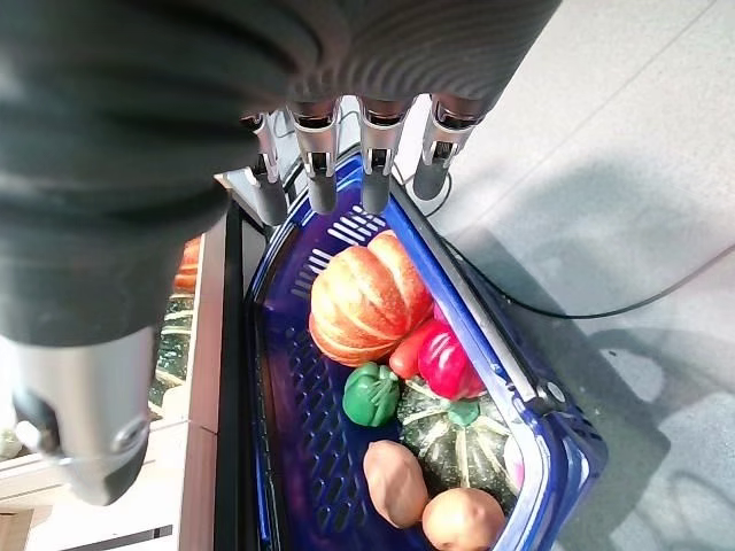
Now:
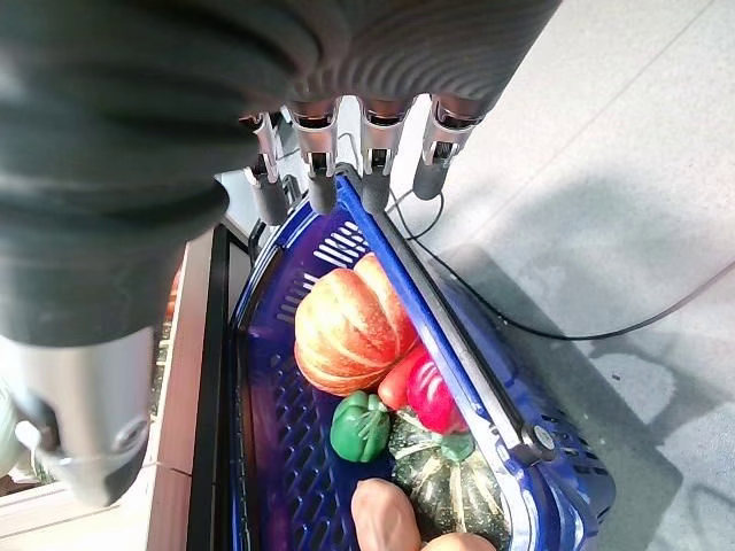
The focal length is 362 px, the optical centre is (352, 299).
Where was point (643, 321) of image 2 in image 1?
[642, 301]
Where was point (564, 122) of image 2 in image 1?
[574, 106]
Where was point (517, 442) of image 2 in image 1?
[533, 395]
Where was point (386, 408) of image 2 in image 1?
[397, 377]
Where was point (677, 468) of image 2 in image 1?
[665, 436]
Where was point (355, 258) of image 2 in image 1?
[368, 237]
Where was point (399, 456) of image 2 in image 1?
[407, 421]
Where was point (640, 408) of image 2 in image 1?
[634, 381]
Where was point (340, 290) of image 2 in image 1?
[357, 267]
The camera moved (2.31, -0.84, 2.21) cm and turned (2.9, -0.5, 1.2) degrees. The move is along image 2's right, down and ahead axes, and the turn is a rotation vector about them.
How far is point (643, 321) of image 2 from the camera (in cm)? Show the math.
Match in image 1: (642, 301)
Lens distortion: small
With the camera's turn undone = (642, 301) rotated by (-2.9, 0.5, -1.2) degrees = (648, 313)
Shift in y = 313 - 321 = -8 px, too small to triangulate
Estimated depth ≈ 45.8 cm
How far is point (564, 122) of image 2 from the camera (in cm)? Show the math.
Match in image 1: (574, 106)
Lens distortion: small
With the camera's turn undone = (574, 106) rotated by (-2.9, 0.5, -1.2) degrees = (569, 124)
Shift in x = 569 - 564 = 5 px, too small to triangulate
Estimated depth ≈ 63.2 cm
